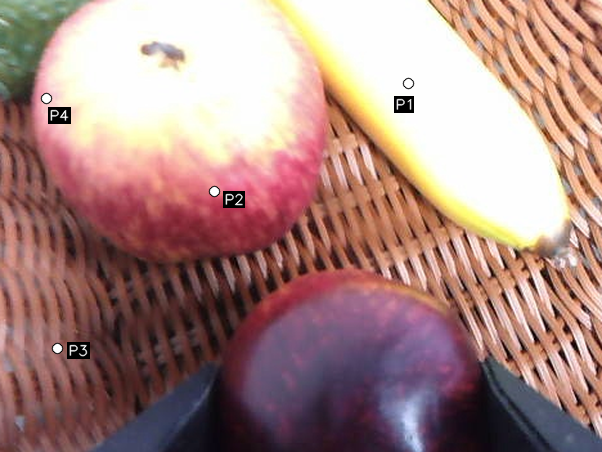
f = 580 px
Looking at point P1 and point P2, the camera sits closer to point P2.
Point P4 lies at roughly 5.3 inches from the camera.
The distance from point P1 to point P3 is 4.5 inches.
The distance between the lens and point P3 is 6.1 inches.
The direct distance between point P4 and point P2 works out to 1.6 inches.
